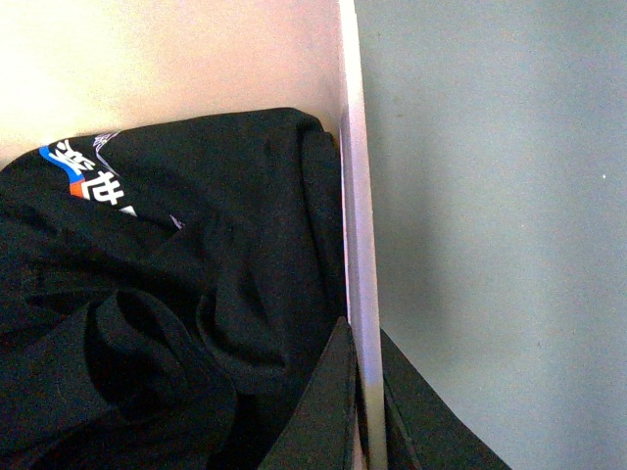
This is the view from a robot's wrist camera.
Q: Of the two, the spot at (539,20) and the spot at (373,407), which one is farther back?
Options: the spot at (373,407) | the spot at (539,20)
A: the spot at (539,20)
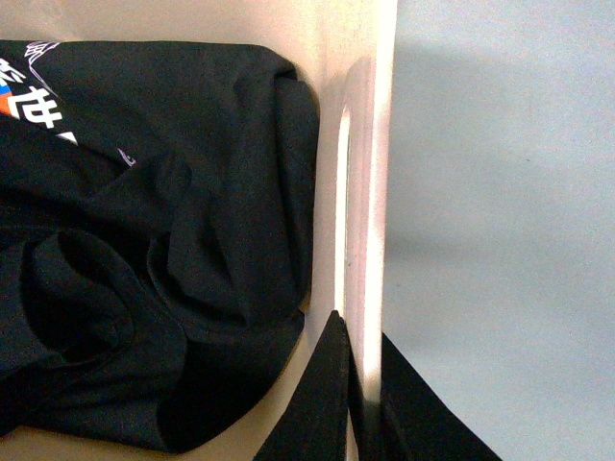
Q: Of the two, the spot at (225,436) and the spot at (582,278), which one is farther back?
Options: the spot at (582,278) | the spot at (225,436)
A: the spot at (582,278)
